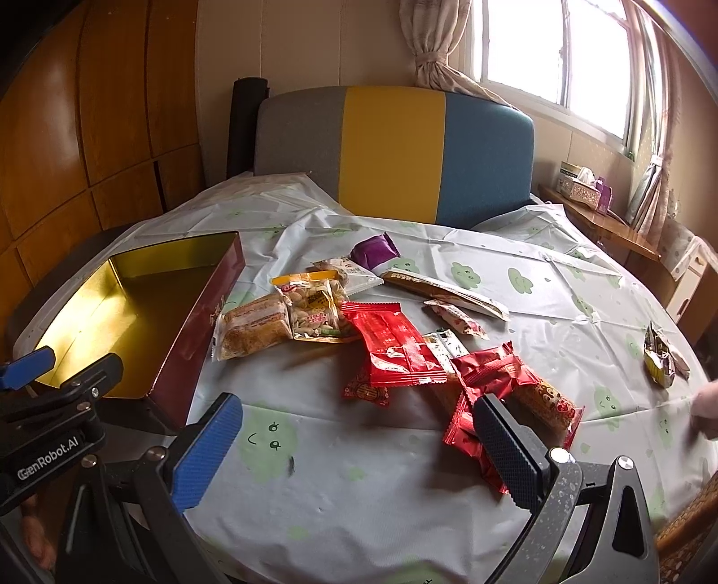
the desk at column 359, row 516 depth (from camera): 145 millimetres
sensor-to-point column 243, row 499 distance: 147 millimetres
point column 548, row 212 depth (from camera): 746 millimetres
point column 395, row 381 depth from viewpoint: 195 millimetres
